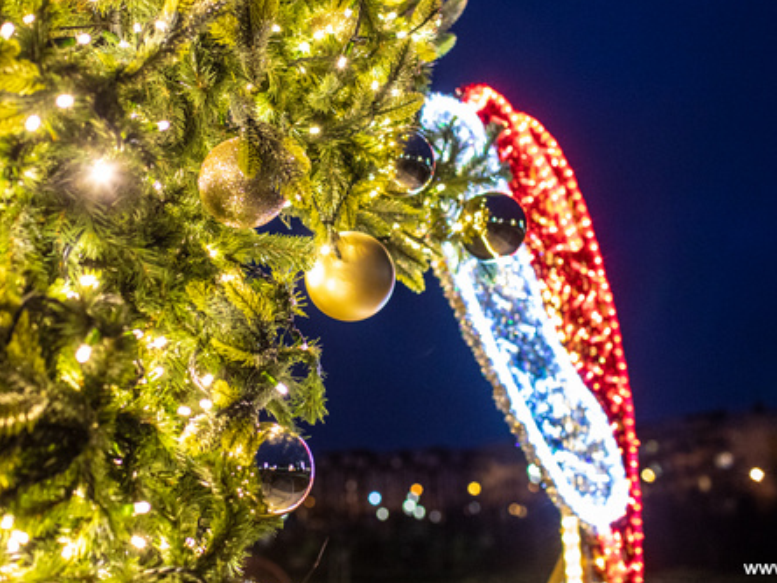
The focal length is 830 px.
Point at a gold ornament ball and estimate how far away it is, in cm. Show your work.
Pixel: (352, 279)
Edge pixels: (319, 309), (385, 247)
Apparent size = sqrt((385 - 319)^2 + (309 - 247)^2) = 91 px
Actual size: about 10.5 cm
Depth = focal length * actual size / apparent size = 830 * 10.5 / 91 = 95.8 cm
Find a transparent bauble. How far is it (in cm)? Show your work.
Pixel: (284, 470)
Edge pixels: (279, 426), (287, 512)
Apparent size = sqrt((287 - 279)^2 + (512 - 426)^2) = 86 px
Actual size: about 9.6 cm
Depth = focal length * actual size / apparent size = 830 * 9.6 / 86 = 92.7 cm
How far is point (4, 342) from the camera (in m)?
0.653
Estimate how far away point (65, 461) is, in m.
0.651
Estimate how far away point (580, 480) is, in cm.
136.2
